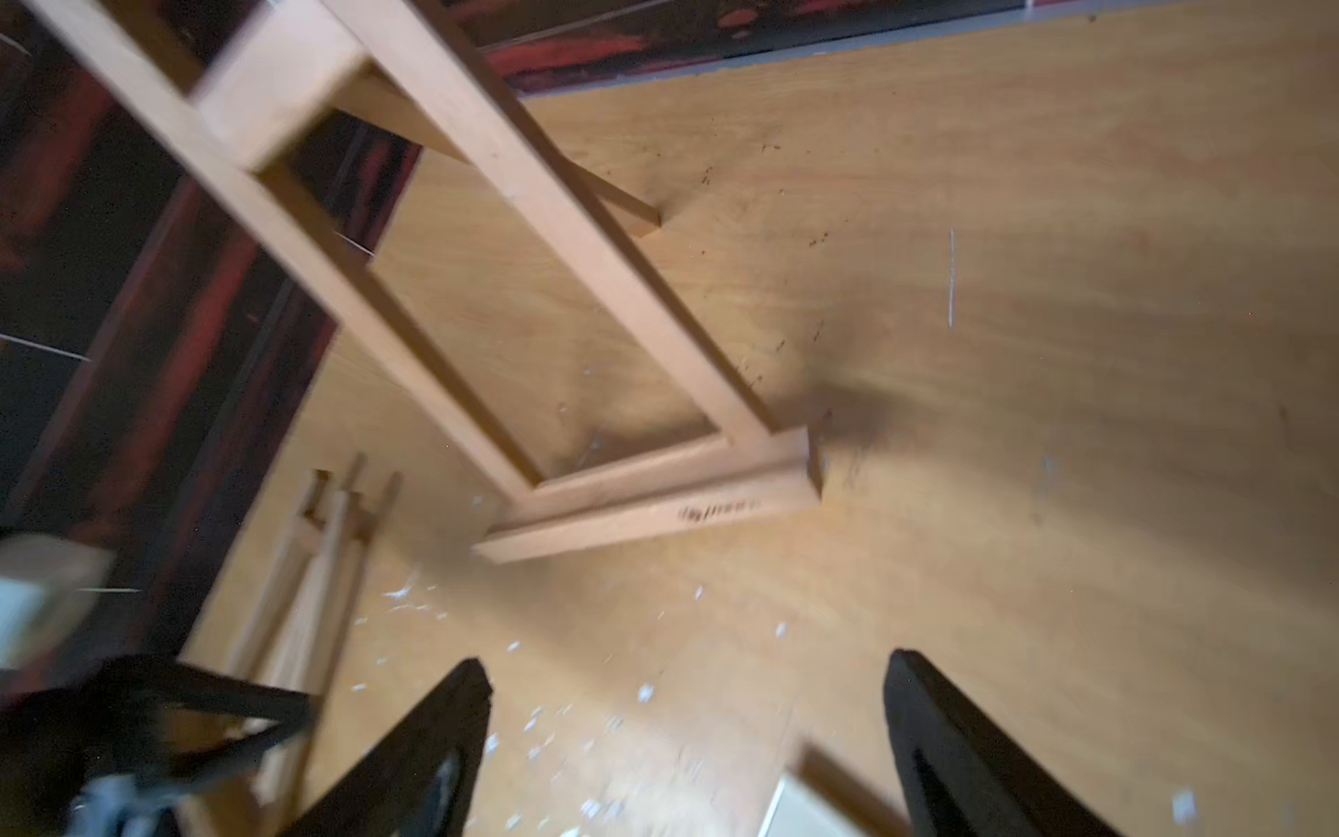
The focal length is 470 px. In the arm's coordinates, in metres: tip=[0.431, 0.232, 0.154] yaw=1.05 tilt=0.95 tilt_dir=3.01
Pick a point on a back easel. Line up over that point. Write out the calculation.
Back easel: pixel (225, 117)
Going straight down, the gripper lands at: (826, 650)
Gap right in the image ≈ -0.120 m
Gap up in the image ≈ 0.143 m
Image right, in the arm's axes = (cos(yaw), sin(yaw)) = (cos(1.05), sin(1.05)) = (0.498, 0.867)
Image up, in the arm's axes = (-sin(yaw), cos(yaw)) = (-0.867, 0.498)
Move = gap right × image right + gap up × image up = -0.120 × (0.498, 0.867) + 0.143 × (-0.867, 0.498) = (-0.184, -0.033) m
Target = tip + move = (0.431, 0.232) + (-0.184, -0.033) = (0.247, 0.199) m
Length of the move = √((-0.184)² + (-0.033)²) = 0.187 m
Already lined up (within 0.02 m)? 0.187 ≥ 0.02, so no
